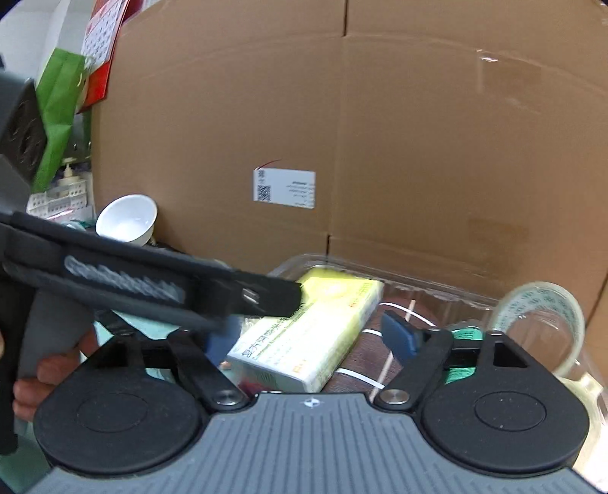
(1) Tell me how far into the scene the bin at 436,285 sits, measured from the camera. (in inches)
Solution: 11.0
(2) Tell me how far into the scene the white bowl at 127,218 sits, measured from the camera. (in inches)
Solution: 16.3
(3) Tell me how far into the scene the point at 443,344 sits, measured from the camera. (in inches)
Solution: 3.2
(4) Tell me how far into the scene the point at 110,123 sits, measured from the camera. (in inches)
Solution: 17.0
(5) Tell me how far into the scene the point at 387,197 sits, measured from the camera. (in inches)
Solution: 10.8
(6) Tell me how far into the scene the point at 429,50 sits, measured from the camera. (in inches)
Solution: 7.9
